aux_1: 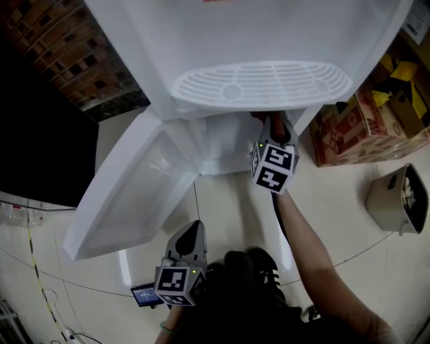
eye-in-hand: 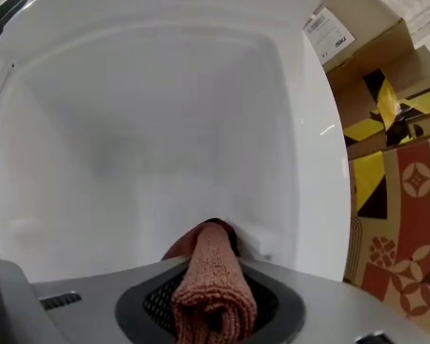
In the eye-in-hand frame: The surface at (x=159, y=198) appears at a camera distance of 20.3cm.
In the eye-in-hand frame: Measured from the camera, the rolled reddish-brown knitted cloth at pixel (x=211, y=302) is 4.7cm away.
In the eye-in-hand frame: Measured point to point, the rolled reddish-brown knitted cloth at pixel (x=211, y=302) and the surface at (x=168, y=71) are 16.1cm apart.
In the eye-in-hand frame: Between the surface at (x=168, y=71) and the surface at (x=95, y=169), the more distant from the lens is the surface at (x=95, y=169).
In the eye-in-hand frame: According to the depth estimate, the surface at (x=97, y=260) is 16.5cm from the camera.
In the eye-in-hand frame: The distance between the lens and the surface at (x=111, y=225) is 18.4cm.
